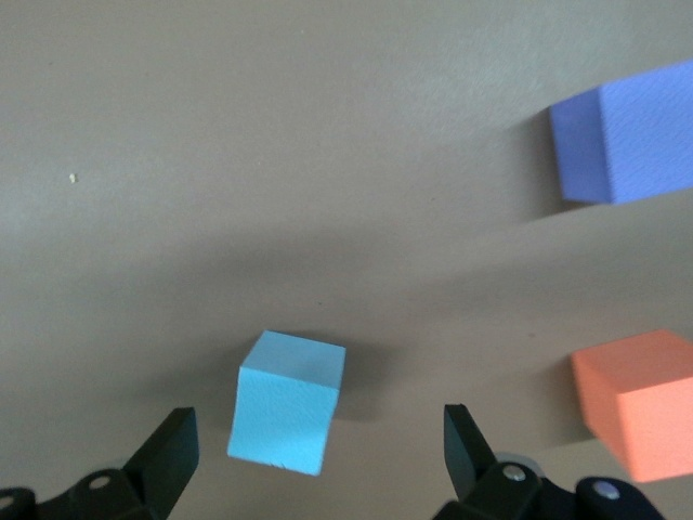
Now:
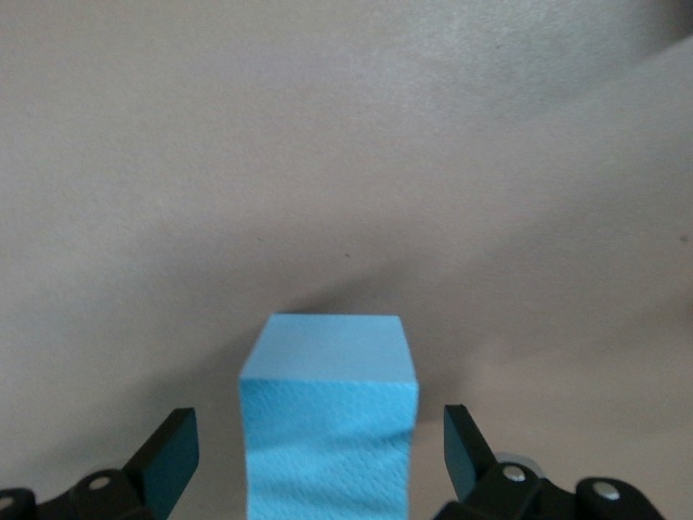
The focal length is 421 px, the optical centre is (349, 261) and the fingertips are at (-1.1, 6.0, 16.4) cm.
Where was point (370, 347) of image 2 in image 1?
[322, 365]
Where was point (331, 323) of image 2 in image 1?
[304, 343]
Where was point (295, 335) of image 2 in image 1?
[280, 347]
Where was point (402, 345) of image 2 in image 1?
[339, 365]
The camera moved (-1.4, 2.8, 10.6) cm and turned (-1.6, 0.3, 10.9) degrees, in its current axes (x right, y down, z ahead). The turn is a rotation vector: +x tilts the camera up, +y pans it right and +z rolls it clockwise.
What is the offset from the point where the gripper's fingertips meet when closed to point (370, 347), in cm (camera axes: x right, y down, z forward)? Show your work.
In image 1: (322, 365)
Lens distortion: small
Without the rotation = (322, 365) rotated by (1.6, -0.3, -10.9) degrees = (339, 356)
Disparity in x = 339 - 370 = -31 px
Pixels from centre = 339 - 349 = -10 px
Depth = (focal length * move right - pixels from centre * move ahead) / disparity = (421 * (-1.4) - (-10) * 10.6) / (-31) = (-589.4 - (-106)) / (-31) = -483.4 / (-31) = 15.6 cm
Right of the camera = (x - centre x) * depth / focal length = (370 - 349) * 15.6 / 421 = 0.8 cm
Down from the camera = (y - centre y) * depth / focal length = (347 - 261) * 15.6 / 421 = 3.2 cm
From the fingertips = (right, down, depth) - fingertips = (0.8, 3.2, 15.6) - (-1.1, 6.0, 16.4) = (1.9, -2.8, -0.8) cm
Between the fingers? no
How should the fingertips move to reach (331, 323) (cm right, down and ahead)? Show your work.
In image 1: (304, 343)
Lens distortion: small, but there's too little parallax to triangulate reliably
Depth: about 18.4 cm
Right of the camera = (x - centre x) * depth / focal length = (331 - 349) * 18.4 / 421 = -0.8 cm
Down from the camera = (y - centre y) * depth / focal length = (323 - 261) * 18.4 / 421 = 2.7 cm
From the fingertips = (right, down, depth) - fingertips = (-0.8, 2.7, 18.4) - (-1.1, 6.0, 16.4) = (0.3, -3.3, 2.0) cm
Between the fingers? no
